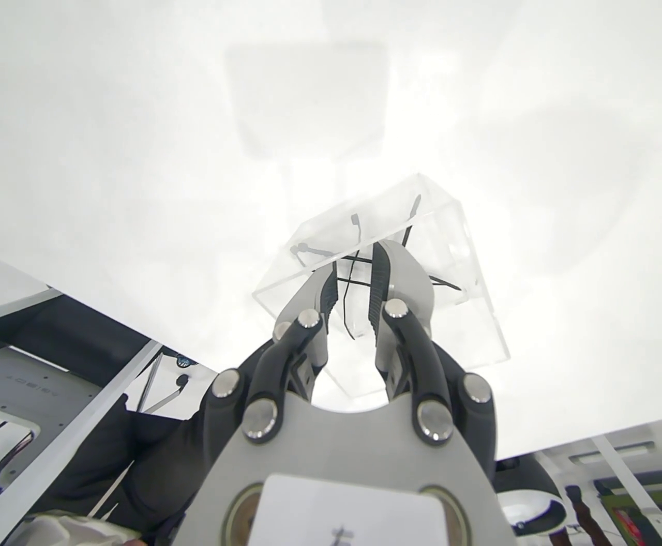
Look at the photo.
(1) How much distance separates the camera from point [548, 50] (centimeters)? Roughly is fine.
Solution: It's 9 cm away.
(2) Need depth of point [131, 289] from the camera. I need it in centimeters. Roughly is fine.
Solution: It's roughly 17 cm from the lens.
(3) Range to point [229, 80] (centimeters)? Roughly is fine.
Solution: I'd say 10 cm.
(4) Tell me how far into the scene point [159, 435] sits, measured from the camera. I need it in centimeters. Roughly is fine.
Solution: 80 cm from the camera.
(5) Depth estimate for point [546, 196], please. I need it in centimeters. Roughly is fine.
Solution: The camera is 12 cm from point [546, 196].
(6) How far into the scene is point [173, 371], counting from the camera (centimeters)? Roughly is fine.
Solution: Roughly 138 cm.
(7) Find out if point [201, 211] is farther than 8 cm from the camera
Solution: yes
